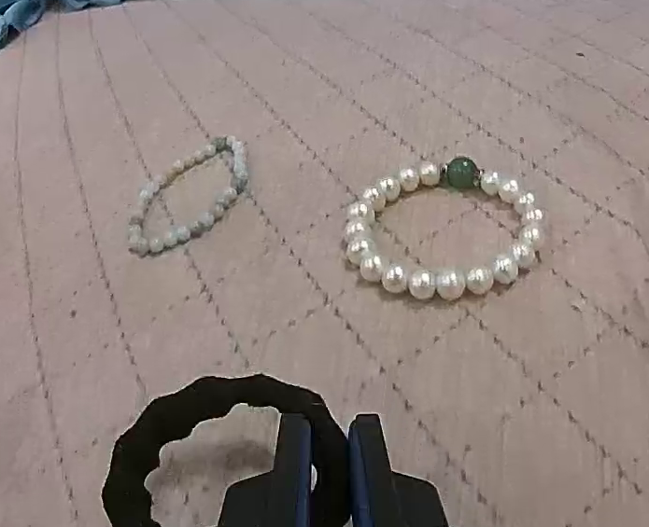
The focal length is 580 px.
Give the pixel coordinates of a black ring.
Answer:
(134, 475)

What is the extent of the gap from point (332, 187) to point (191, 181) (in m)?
0.07

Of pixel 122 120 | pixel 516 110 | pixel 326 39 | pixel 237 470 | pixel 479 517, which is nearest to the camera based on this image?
pixel 479 517

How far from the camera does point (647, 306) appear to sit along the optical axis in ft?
0.52

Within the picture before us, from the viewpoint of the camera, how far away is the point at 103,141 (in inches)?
11.29

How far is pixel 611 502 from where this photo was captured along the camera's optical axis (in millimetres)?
122

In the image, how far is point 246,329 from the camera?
0.18 m

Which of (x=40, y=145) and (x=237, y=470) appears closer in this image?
(x=237, y=470)

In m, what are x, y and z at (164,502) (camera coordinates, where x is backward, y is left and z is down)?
(-0.143, 0.044, 0.065)

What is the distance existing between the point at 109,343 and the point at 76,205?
0.304 ft

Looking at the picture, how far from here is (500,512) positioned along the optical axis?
4.99 inches

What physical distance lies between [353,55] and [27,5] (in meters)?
0.39

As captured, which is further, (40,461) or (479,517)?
(40,461)

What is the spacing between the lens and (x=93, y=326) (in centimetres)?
19.5

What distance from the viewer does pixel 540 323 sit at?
6.48 inches

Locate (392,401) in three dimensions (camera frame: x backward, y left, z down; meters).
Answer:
(-0.156, -0.019, 0.038)

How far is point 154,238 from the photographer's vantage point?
0.735 feet
